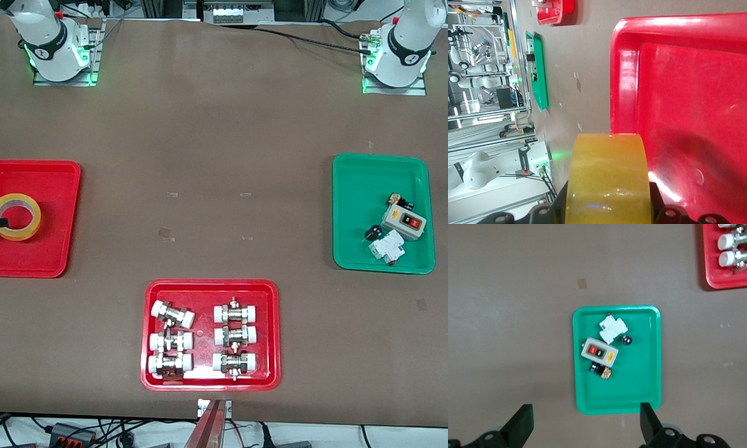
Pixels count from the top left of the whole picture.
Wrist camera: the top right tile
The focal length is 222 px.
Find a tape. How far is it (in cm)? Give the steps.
Pixel: (606, 192)
Opposite edges: (567, 191), (649, 191)
Apparent size = 649 - 567 = 82 px
Actual size ≈ 4.8 cm
Distance = focal length * actual size / apparent size = 222 * 4.8 / 82 = 13.0 cm
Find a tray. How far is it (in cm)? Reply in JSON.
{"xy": [717, 118], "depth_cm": 17.6}
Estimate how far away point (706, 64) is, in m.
0.18
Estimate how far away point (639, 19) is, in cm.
20.2
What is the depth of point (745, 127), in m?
0.16
